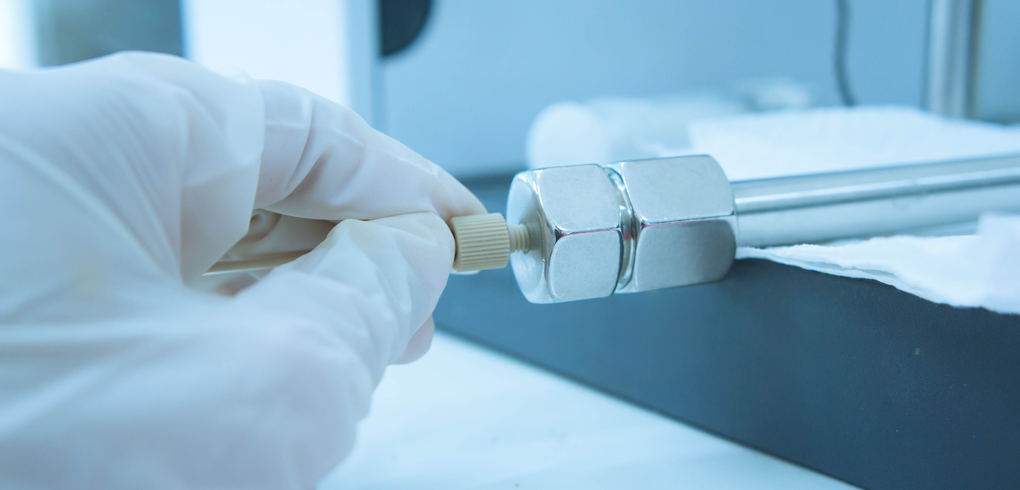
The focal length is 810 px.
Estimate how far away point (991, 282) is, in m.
0.093
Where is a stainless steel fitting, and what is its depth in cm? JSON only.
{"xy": [621, 228], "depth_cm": 12.0}
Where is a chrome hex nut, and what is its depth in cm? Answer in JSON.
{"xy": [677, 222], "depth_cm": 12.0}
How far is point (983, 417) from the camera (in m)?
0.103
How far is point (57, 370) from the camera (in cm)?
8.4
